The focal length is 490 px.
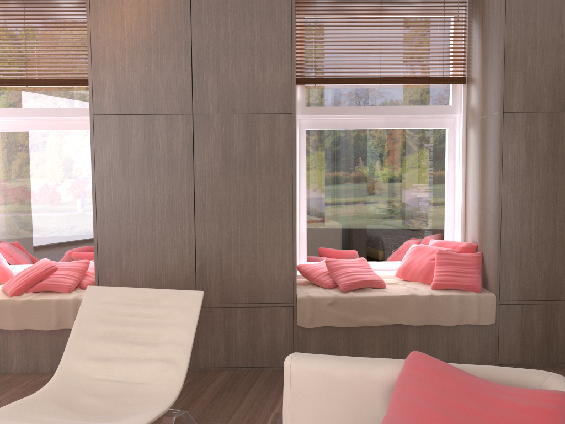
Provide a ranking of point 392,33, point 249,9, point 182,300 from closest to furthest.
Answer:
point 182,300
point 249,9
point 392,33

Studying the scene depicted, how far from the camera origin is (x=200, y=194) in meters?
3.38

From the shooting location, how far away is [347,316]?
3421mm

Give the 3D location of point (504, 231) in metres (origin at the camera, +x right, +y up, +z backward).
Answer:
(1.55, -0.14, -3.42)

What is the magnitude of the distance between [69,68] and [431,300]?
3339 mm

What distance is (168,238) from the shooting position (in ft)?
11.2

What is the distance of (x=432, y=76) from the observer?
400 cm

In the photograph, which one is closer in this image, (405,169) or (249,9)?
(249,9)

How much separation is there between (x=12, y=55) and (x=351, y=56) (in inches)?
108

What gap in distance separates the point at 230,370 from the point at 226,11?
248 cm

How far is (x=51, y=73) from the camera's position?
3883 millimetres

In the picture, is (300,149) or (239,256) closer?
(239,256)

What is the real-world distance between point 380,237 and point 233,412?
1.96 metres

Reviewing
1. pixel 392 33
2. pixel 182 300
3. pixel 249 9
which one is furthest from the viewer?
pixel 392 33

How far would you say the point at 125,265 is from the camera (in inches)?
134

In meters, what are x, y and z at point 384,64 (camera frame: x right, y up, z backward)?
(0.82, 1.17, -3.90)

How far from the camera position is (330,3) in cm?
387

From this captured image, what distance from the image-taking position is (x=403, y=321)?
3.44 meters

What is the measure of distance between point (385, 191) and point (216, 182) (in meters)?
1.52

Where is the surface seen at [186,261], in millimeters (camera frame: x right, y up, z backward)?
(-667, -348, -3410)

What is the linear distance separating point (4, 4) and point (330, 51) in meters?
2.59

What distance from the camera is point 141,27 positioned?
3305mm

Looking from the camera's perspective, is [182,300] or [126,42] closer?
[182,300]
